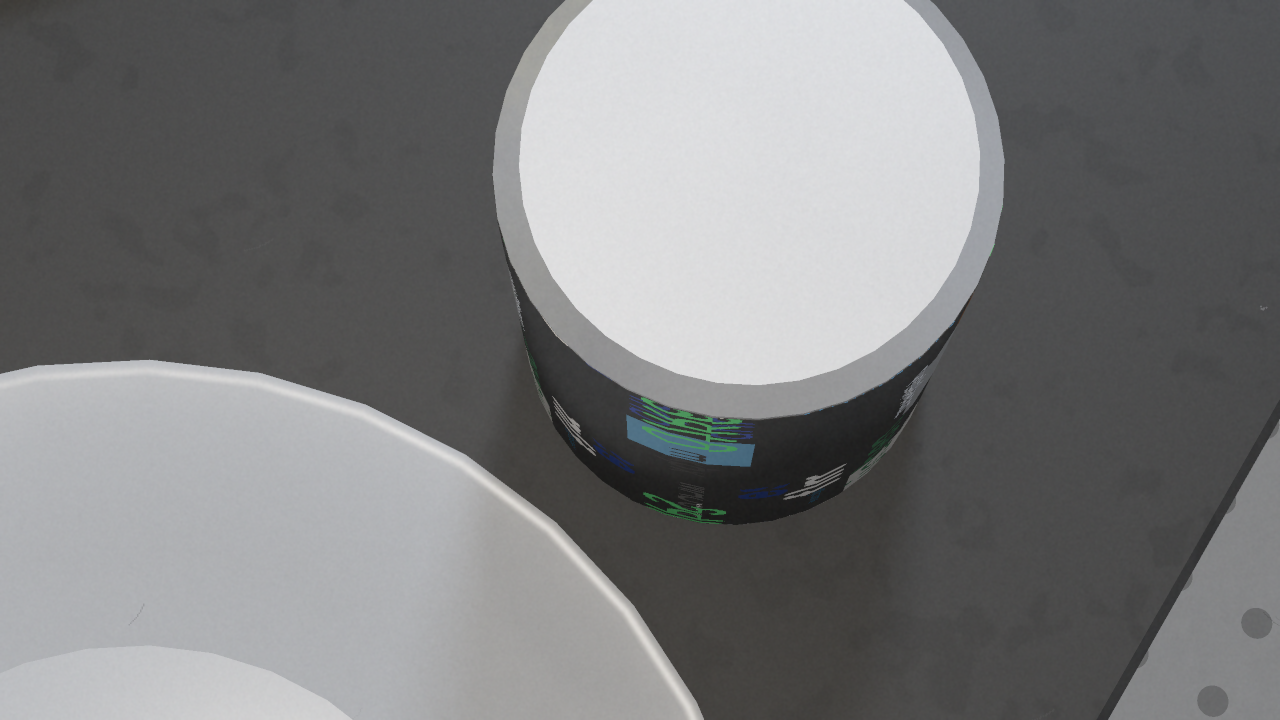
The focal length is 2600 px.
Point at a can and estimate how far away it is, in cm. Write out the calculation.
Location: (742, 237)
Opposite edges: (507, 262), (986, 262)
Size in the image = 986 - 507 = 479 px
True size ≈ 6.8 cm
Depth = focal length × true size / size in the image = 2600 × 6.8 / 479 = 36.9 cm
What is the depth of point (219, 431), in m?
0.455
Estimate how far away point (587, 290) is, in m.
0.367
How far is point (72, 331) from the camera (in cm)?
48.0
